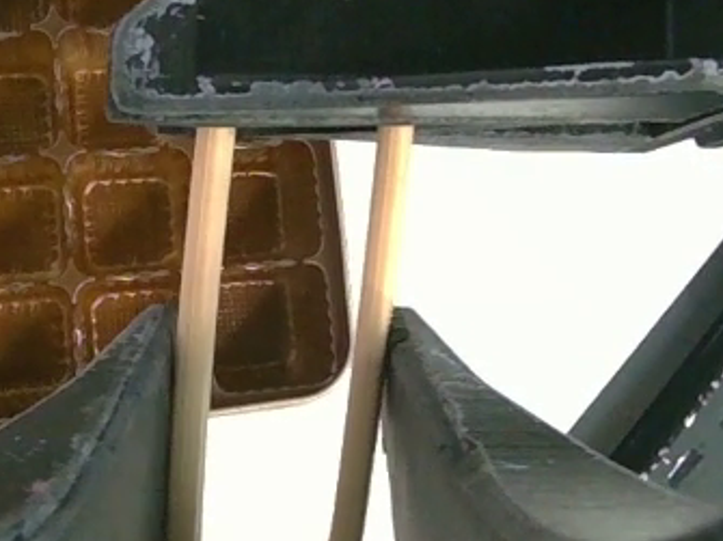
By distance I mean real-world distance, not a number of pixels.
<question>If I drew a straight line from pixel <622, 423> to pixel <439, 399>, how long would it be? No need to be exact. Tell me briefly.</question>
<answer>32 centimetres</answer>
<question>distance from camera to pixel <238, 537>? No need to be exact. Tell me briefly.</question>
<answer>36 centimetres from the camera.</answer>
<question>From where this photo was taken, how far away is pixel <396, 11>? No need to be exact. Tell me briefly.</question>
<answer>I'd estimate 12 centimetres.</answer>
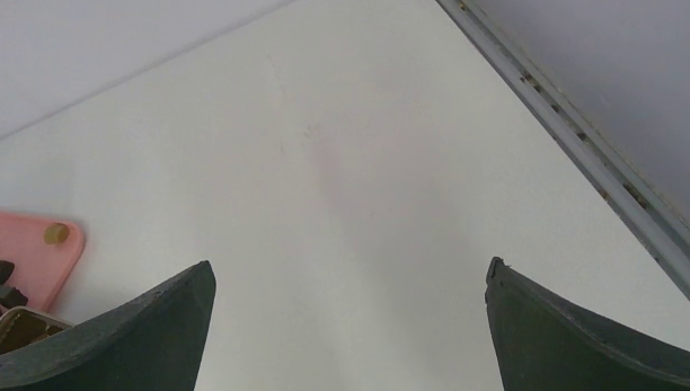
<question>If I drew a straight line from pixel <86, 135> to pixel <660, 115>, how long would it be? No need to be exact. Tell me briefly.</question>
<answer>66 centimetres</answer>
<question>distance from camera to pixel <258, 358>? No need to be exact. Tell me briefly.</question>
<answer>41 centimetres from the camera.</answer>
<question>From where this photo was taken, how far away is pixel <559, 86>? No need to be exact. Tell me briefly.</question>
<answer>I'd estimate 54 centimetres.</answer>
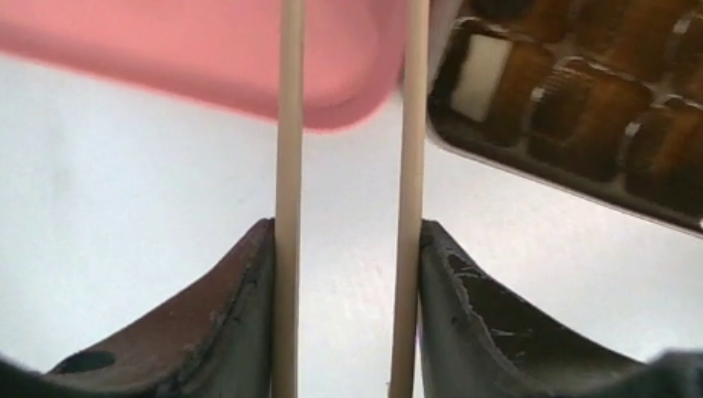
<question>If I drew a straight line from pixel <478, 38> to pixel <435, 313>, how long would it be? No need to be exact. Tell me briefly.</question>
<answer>19 centimetres</answer>
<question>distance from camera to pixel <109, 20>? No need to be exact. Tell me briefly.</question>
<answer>28 centimetres from the camera.</answer>
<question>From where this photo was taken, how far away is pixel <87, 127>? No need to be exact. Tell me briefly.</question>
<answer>I'd estimate 29 centimetres.</answer>
